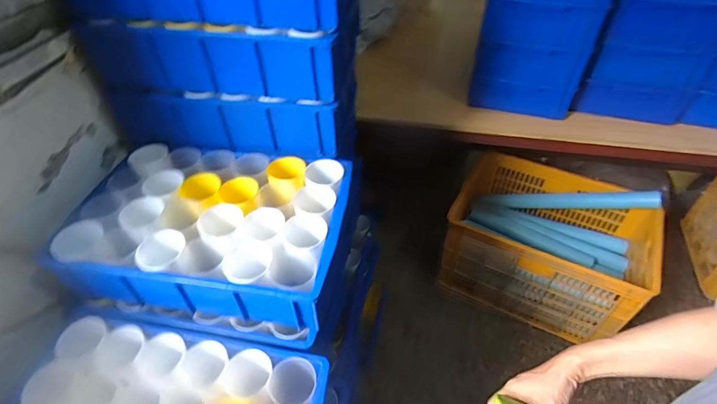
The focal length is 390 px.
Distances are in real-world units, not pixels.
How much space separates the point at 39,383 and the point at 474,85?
1067 millimetres

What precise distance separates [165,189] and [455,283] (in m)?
1.16

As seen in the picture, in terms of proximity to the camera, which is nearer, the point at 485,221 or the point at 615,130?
the point at 615,130

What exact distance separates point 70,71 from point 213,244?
35.3cm

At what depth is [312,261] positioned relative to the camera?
1.773 ft

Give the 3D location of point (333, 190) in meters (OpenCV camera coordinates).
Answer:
(-0.040, -0.018, 0.618)

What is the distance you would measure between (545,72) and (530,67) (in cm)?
4.1

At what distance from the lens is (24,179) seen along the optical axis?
0.57 metres

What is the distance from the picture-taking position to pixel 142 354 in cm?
53.7

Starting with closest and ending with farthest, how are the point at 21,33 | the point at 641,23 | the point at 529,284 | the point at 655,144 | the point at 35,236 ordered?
the point at 21,33, the point at 35,236, the point at 641,23, the point at 655,144, the point at 529,284

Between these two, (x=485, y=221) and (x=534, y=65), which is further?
(x=485, y=221)

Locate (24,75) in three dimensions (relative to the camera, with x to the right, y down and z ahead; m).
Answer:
(-0.466, -0.176, 0.543)

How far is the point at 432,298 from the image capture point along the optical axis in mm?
1582

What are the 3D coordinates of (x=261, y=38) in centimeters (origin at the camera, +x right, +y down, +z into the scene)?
(-13.6, -22.8, 54.3)

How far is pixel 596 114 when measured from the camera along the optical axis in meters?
1.04

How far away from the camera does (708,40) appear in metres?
0.88

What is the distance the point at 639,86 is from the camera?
960 mm

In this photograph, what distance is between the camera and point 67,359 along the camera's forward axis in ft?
1.75

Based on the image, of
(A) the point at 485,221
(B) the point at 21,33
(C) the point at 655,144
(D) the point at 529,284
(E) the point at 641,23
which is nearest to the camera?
(B) the point at 21,33

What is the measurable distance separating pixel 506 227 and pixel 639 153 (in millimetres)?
567

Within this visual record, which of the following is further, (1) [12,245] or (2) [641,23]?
(2) [641,23]

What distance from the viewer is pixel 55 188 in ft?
2.04

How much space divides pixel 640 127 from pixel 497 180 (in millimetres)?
605
